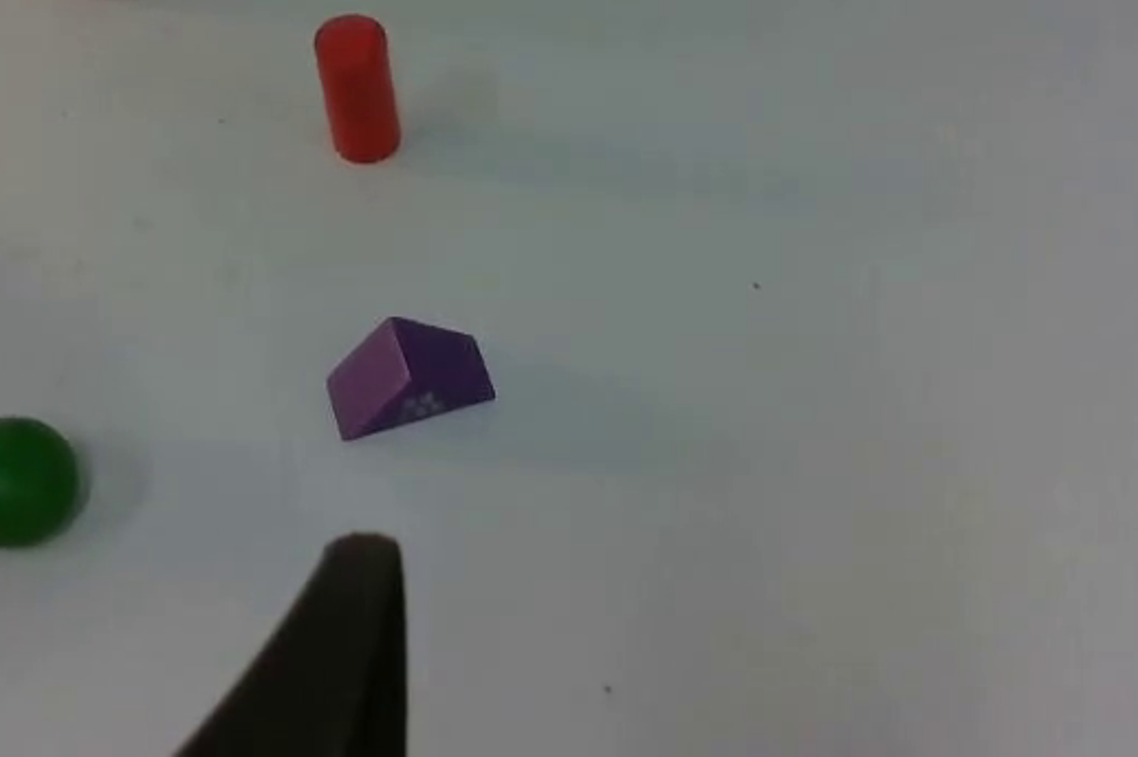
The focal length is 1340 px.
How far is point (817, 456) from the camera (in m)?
0.476
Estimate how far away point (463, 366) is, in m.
0.486
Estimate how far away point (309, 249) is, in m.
0.545
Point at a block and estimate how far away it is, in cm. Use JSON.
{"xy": [412, 370], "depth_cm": 46.8}
